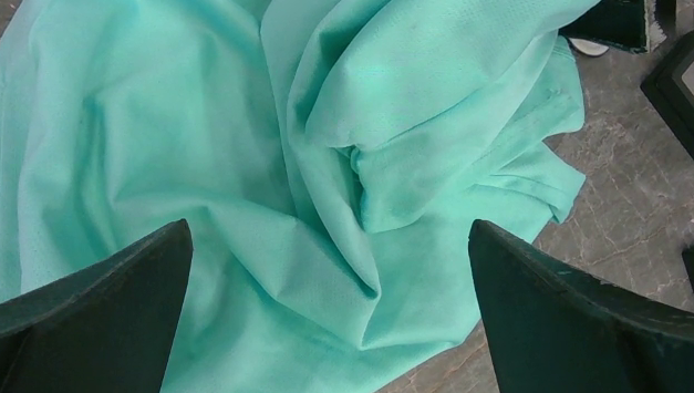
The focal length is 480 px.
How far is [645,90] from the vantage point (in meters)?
0.318

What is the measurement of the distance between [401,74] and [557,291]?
0.117 metres

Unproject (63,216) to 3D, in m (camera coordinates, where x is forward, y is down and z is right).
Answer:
(0.177, 0.007, -0.107)

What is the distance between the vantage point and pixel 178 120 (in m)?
0.218

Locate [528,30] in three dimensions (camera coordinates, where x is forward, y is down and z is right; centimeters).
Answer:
(17.8, -6.2, 6.8)

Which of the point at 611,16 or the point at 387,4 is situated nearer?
the point at 387,4

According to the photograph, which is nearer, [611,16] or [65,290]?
[65,290]

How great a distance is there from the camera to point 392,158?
0.698ft

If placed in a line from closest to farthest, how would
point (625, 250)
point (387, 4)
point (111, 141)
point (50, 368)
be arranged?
point (50, 368) < point (387, 4) < point (111, 141) < point (625, 250)

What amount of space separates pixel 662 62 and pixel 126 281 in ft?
1.184

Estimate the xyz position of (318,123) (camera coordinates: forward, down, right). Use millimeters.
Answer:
(195, -30, -12)

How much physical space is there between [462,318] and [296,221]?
0.098 m

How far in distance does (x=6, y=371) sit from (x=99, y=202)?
0.136 metres

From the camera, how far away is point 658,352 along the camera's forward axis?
65 millimetres

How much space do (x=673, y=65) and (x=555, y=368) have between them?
0.978 ft

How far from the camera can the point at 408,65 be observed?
186mm

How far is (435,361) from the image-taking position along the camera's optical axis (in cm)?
25.3

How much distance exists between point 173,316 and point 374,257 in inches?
4.85

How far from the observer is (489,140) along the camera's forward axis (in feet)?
0.755

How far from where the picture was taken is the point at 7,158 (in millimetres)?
188

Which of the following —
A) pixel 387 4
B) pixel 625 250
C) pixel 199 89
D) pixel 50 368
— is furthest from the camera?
pixel 625 250

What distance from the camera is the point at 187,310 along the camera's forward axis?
0.206 m

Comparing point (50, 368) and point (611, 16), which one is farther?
point (611, 16)
